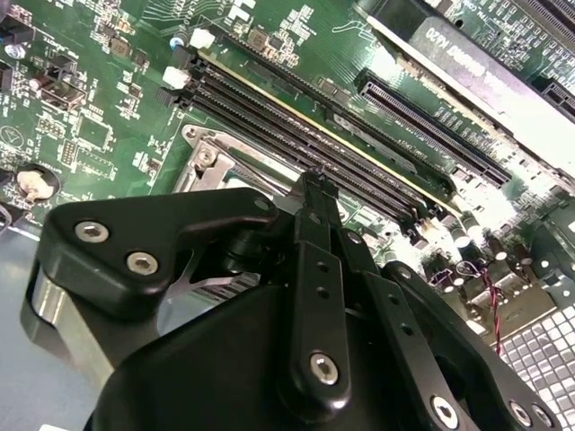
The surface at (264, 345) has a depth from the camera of 7 centimeters.
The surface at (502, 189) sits 19 centimeters from the camera.
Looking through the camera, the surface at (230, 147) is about 19 centimeters away.
